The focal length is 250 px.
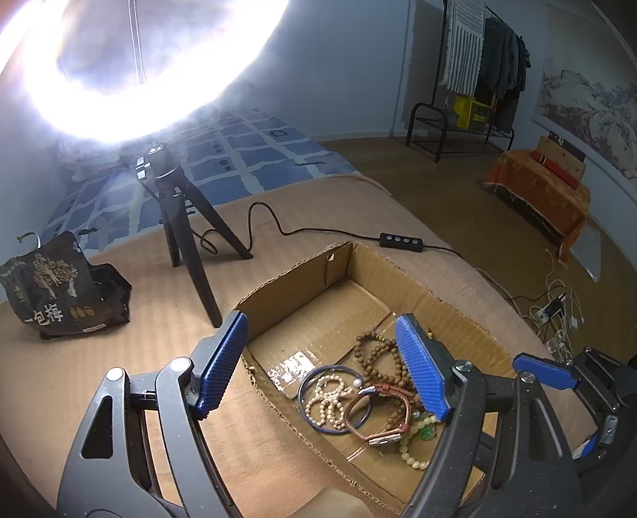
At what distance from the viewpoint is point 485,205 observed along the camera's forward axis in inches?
45.43

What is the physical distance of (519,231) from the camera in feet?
3.286

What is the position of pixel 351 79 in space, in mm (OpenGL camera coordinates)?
(224, 1199, -1396)

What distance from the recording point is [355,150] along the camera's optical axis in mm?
1567

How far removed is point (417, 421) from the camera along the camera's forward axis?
177 millimetres

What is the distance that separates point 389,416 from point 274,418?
0.358ft

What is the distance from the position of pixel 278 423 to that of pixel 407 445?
123 mm

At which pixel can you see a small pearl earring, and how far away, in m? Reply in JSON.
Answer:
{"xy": [356, 383], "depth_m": 0.214}

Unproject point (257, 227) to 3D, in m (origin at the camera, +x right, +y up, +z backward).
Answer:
(-0.101, 0.039, -0.391)

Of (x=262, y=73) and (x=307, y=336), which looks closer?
(x=307, y=336)

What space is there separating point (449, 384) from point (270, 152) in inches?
28.39

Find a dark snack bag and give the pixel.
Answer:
(55, 287)

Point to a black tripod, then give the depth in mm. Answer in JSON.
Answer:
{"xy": [186, 239], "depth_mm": 224}

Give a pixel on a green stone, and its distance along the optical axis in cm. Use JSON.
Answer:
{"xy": [422, 434], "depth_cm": 16.8}

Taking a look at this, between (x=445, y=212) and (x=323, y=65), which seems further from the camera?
(x=323, y=65)

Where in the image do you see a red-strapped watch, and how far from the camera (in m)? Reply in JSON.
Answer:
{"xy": [378, 414], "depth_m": 0.192}

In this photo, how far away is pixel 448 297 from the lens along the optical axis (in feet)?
0.980

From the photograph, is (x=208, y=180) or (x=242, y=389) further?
(x=208, y=180)

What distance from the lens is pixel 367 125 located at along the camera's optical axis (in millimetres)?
1726

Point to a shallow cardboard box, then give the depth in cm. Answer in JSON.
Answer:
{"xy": [402, 279], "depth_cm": 25.0}

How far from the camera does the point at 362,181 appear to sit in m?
0.525

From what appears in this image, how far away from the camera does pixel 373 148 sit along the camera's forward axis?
5.262 ft

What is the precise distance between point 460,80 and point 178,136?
1861 mm
